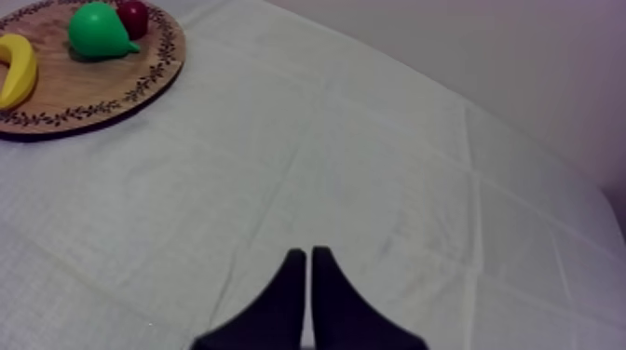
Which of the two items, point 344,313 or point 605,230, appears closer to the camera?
point 344,313

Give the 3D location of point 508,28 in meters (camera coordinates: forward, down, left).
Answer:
(0.511, -0.247, -0.308)

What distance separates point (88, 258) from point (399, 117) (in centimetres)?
40.7

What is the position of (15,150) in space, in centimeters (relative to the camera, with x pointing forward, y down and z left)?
(28.1, -2.8, 32.6)

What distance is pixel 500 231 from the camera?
15.37 inches

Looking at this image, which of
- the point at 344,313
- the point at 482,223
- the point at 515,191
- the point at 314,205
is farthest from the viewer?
the point at 515,191

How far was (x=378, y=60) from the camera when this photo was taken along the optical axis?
576 millimetres

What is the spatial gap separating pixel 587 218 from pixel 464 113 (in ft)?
0.924

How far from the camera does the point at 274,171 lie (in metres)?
0.356

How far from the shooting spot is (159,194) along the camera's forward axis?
0.991 ft

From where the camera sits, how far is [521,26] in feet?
1.644

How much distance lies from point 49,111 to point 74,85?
0.053 m

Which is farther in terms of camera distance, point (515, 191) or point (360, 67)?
point (360, 67)

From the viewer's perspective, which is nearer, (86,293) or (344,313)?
(344,313)

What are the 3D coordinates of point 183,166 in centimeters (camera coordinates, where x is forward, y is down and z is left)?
(33.1, -1.0, 13.5)

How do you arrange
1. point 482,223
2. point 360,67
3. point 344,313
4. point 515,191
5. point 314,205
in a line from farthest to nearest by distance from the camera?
point 360,67, point 515,191, point 482,223, point 314,205, point 344,313

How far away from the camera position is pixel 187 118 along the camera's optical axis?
14.67 inches

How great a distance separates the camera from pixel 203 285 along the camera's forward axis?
0.257m

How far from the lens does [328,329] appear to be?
6.7 cm

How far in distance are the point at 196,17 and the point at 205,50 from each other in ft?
0.343

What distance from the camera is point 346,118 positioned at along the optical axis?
0.444 m

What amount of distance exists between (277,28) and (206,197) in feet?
1.162

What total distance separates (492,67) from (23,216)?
67.9 cm
